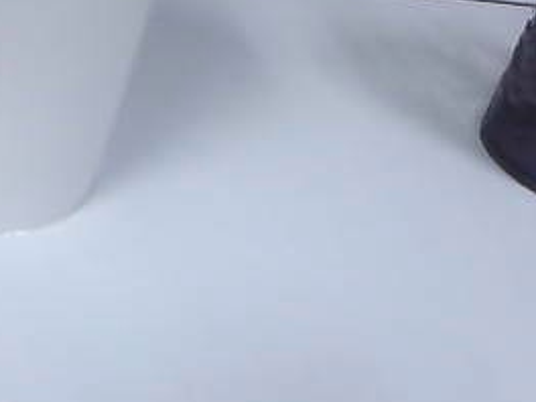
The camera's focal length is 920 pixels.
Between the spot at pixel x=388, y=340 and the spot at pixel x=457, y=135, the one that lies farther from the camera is the spot at pixel x=457, y=135.
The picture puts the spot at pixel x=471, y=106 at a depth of 38.7 cm.
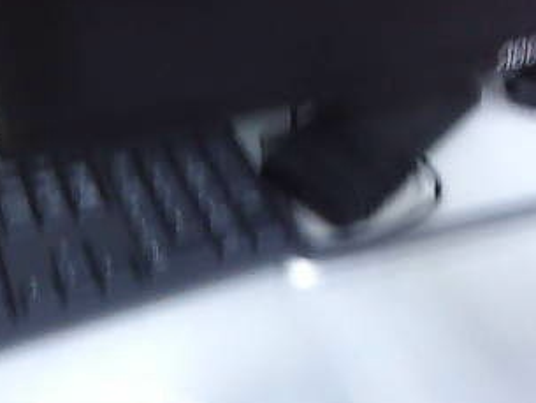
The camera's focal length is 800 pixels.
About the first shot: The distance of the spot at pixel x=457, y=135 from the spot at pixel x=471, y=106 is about 2.9 cm.
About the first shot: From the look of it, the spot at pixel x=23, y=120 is 22.4 cm from the camera.
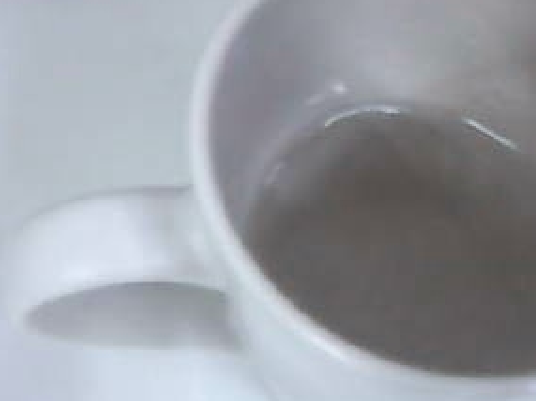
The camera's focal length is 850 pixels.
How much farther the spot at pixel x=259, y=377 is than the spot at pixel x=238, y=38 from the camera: 9.4 cm.
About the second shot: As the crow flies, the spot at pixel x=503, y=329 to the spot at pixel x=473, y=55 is 13.9 cm.
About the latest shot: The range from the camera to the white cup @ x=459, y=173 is 20.4 cm.
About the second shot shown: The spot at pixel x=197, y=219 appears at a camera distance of 42.0 cm.
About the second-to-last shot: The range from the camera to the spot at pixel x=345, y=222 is 43.9 cm.
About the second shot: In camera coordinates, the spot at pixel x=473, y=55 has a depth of 41.2 cm.
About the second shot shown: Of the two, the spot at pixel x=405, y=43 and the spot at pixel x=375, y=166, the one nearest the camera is the spot at pixel x=405, y=43.
